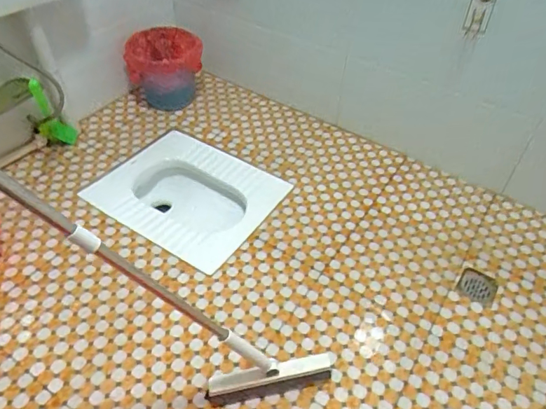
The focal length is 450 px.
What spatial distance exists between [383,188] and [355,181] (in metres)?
0.090

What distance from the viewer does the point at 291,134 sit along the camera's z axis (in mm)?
1595

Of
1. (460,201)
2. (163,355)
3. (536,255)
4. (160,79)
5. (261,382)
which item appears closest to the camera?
(261,382)

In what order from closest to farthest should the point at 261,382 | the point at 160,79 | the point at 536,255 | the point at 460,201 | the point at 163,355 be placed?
the point at 261,382 < the point at 163,355 < the point at 536,255 < the point at 460,201 < the point at 160,79

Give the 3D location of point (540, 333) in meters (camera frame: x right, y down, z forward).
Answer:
(0.640, 0.308, 1.067)

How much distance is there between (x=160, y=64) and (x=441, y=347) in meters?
1.263

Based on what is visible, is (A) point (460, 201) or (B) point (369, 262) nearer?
(B) point (369, 262)

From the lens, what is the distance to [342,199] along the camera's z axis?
1373mm

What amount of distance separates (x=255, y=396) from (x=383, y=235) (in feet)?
1.898

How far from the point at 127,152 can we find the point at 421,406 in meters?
1.164

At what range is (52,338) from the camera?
1025 mm

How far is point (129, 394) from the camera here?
949 millimetres

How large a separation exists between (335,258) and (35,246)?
80.4 centimetres

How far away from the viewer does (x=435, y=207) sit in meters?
1.348

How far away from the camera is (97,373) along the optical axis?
976 mm

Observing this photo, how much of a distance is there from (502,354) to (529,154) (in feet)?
2.164

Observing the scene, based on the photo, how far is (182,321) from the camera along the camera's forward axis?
1085mm

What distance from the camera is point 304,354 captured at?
1.015 meters

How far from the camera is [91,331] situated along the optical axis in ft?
3.401

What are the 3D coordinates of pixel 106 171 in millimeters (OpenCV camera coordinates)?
(-535, -105, 1453)

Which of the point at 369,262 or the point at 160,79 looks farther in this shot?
the point at 160,79

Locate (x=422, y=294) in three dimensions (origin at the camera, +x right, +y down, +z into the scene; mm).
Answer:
(381, 230, 1139)

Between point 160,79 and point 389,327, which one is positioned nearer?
point 389,327
